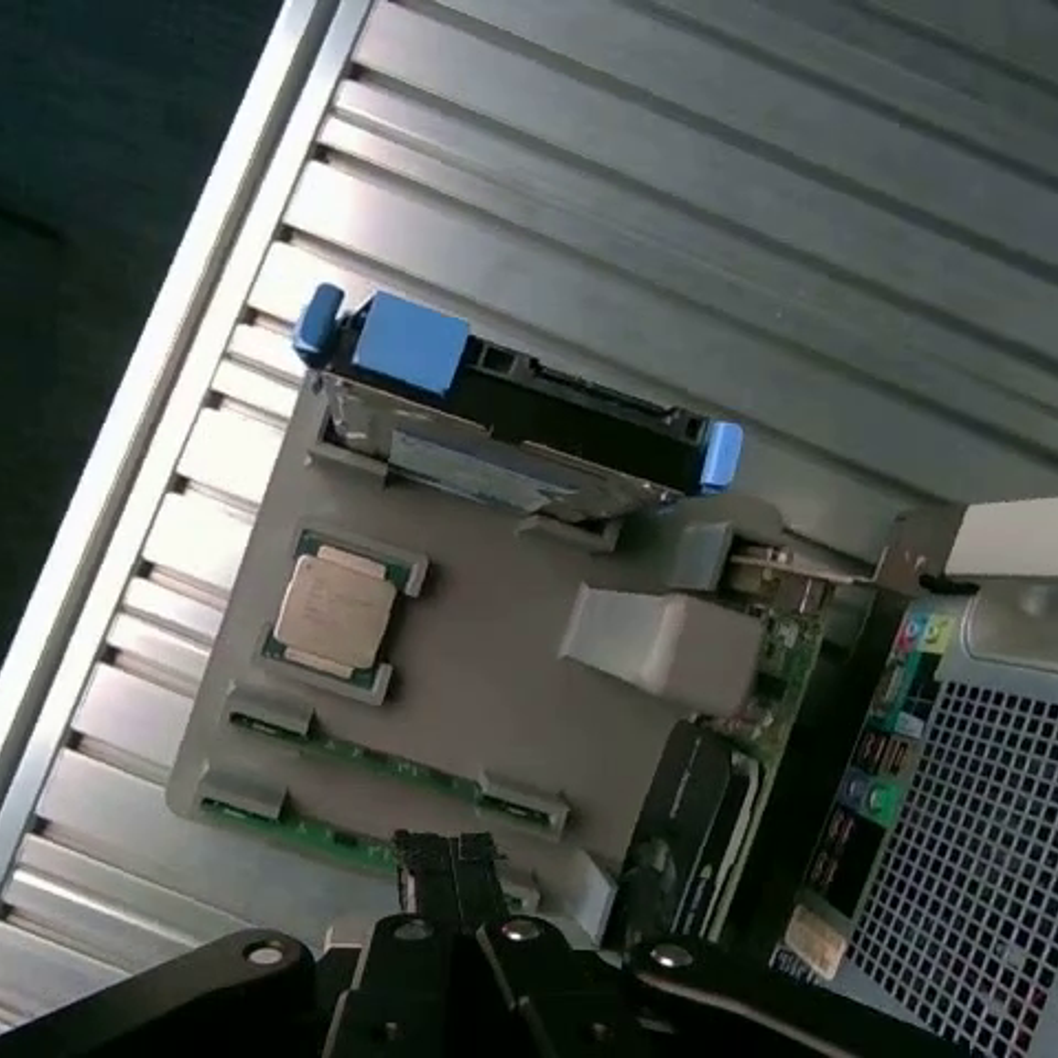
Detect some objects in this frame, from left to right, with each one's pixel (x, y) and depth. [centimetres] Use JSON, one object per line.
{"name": "green circuit board", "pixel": [360, 851], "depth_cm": 35.3}
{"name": "green circuit board", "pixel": [384, 765], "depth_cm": 35.5}
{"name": "green circuit board", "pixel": [792, 644], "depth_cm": 30.6}

